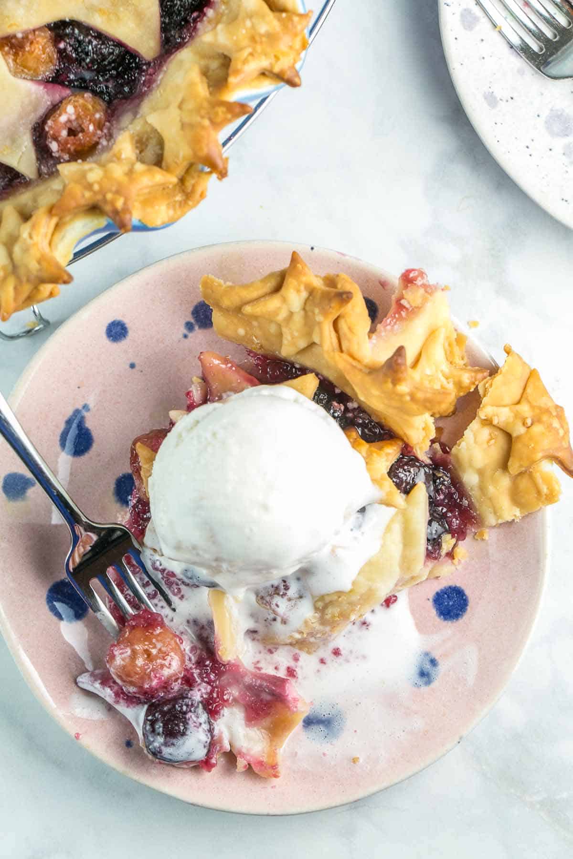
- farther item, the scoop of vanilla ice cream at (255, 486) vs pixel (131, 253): Pixel (131, 253).
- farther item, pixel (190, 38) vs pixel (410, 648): Pixel (410, 648).
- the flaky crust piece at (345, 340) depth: 16.7in.
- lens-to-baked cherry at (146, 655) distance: 16.9in.
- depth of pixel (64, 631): 17.5in.
